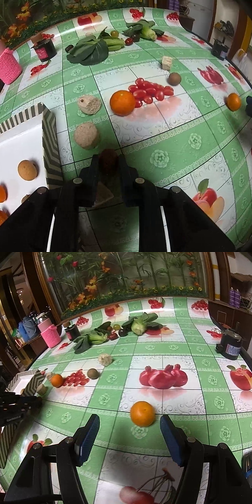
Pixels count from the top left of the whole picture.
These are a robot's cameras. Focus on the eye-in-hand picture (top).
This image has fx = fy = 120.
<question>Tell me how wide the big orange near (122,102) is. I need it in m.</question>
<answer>0.032m.</answer>
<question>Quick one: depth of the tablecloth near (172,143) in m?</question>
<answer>0.129m.</answer>
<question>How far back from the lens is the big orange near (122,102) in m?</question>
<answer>0.136m.</answer>
